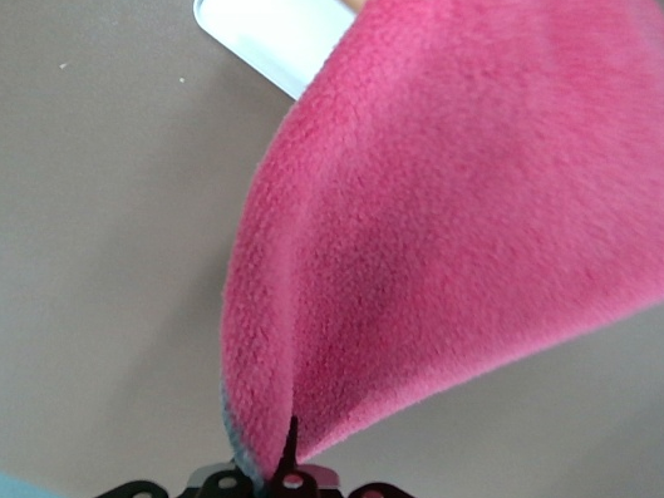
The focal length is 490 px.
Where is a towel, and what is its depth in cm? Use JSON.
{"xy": [476, 192], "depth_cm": 17.3}
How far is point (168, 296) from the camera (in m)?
0.282
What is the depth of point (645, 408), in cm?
36.6
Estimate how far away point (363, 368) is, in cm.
16.0
